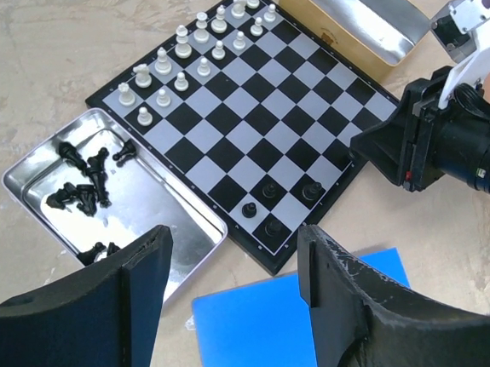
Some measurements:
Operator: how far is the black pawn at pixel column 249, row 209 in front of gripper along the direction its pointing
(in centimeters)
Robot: Approximately 14.9 centimeters.
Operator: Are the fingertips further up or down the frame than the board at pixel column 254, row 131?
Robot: In the frame, the fingertips appear further down.
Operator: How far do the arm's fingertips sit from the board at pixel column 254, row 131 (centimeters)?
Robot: The board at pixel column 254, row 131 is 28.5 centimeters away.
